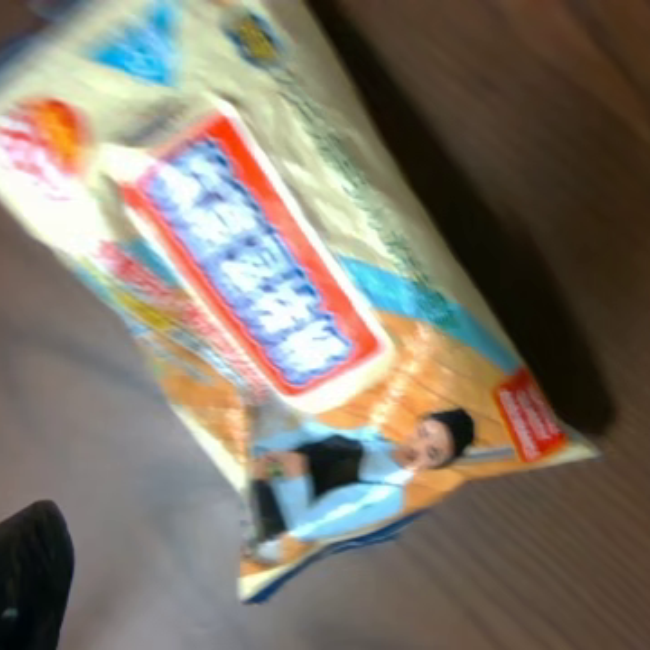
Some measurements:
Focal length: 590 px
> Is the gripper lined up with the bag at (165, 136) to within 2 in? Yes or no?
no
> Compute the distance along the gripper's forward axis from the finger tips to the bag at (165, 136). Use inches.
Estimated 4.3 in.
